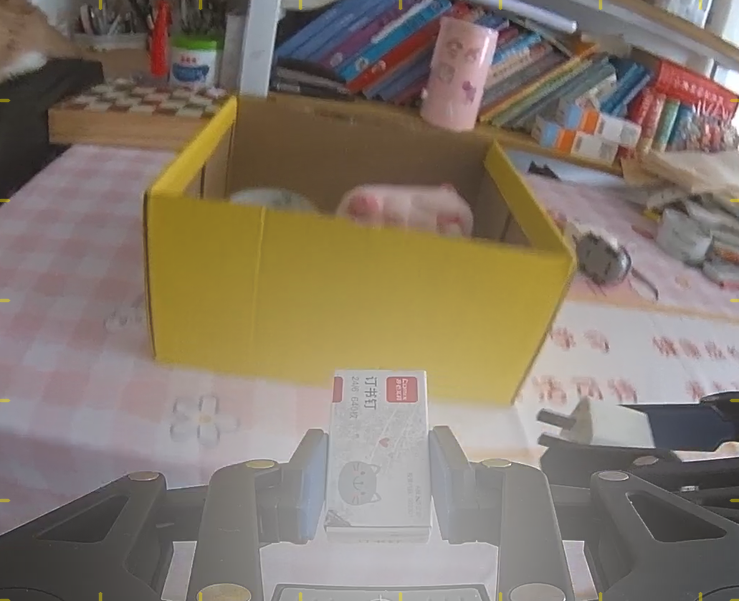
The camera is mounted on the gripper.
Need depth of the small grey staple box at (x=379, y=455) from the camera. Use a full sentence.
The scene depth at the small grey staple box at (x=379, y=455) is 5.5 inches.
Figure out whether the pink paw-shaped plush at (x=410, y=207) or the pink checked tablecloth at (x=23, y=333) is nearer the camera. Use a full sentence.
In the depth comparison of the pink checked tablecloth at (x=23, y=333) and the pink paw-shaped plush at (x=410, y=207), the closer one is the pink checked tablecloth.
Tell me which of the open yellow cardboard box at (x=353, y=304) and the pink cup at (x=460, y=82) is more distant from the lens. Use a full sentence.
Of the open yellow cardboard box at (x=353, y=304) and the pink cup at (x=460, y=82), the camera is farther from the pink cup.
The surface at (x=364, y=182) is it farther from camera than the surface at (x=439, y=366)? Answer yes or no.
yes
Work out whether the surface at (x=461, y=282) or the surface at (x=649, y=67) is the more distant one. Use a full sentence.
Given the surface at (x=461, y=282) and the surface at (x=649, y=67), the farther one from the lens is the surface at (x=649, y=67).
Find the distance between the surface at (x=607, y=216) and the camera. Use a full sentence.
The scene depth at the surface at (x=607, y=216) is 28.2 inches.
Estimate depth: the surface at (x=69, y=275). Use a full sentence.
The surface at (x=69, y=275) appears at a camera distance of 14.5 inches.
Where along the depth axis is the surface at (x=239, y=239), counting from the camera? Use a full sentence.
Measured from the camera, the surface at (x=239, y=239) is 10.6 inches away.
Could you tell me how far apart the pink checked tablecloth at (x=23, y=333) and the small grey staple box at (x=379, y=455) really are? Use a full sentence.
The straight-line distance between the pink checked tablecloth at (x=23, y=333) and the small grey staple box at (x=379, y=455) is 11.6 inches.
